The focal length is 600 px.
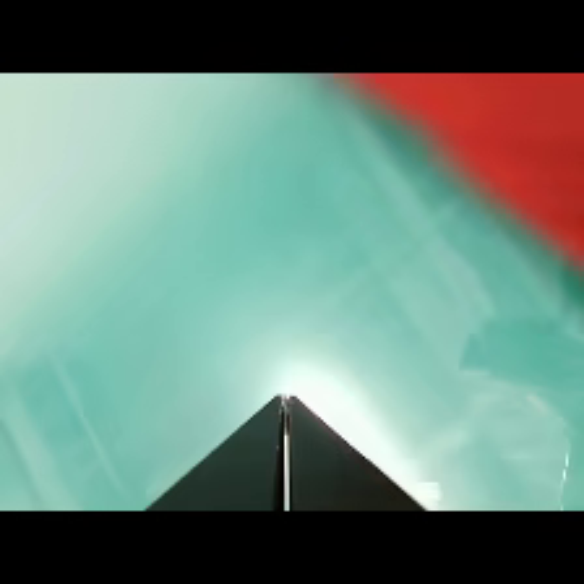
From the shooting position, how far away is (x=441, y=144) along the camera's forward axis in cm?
34.9

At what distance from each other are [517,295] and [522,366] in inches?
1.55

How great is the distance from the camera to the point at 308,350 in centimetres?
37.8

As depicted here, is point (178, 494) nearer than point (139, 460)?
Yes

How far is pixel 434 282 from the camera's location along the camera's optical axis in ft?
1.155

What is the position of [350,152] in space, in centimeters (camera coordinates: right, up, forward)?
(6.1, 10.7, 37.2)

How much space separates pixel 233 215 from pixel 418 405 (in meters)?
0.170

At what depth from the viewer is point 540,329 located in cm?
32.9

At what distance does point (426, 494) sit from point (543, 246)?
15.5 centimetres

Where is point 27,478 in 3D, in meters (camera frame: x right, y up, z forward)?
(-0.166, -0.113, 0.439)

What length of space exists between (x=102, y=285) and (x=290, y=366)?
0.147m

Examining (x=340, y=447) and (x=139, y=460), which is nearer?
(x=340, y=447)

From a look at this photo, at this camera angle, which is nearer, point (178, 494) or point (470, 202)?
point (178, 494)

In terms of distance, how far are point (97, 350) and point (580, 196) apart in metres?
0.313

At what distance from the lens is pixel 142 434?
406mm

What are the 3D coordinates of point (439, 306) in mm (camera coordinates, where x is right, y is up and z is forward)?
(109, 11, 351)

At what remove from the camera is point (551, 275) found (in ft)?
1.072

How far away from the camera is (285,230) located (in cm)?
38.6

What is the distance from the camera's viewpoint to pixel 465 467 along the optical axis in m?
0.344

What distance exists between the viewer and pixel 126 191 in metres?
0.422

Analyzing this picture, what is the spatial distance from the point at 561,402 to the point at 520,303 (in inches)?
2.27
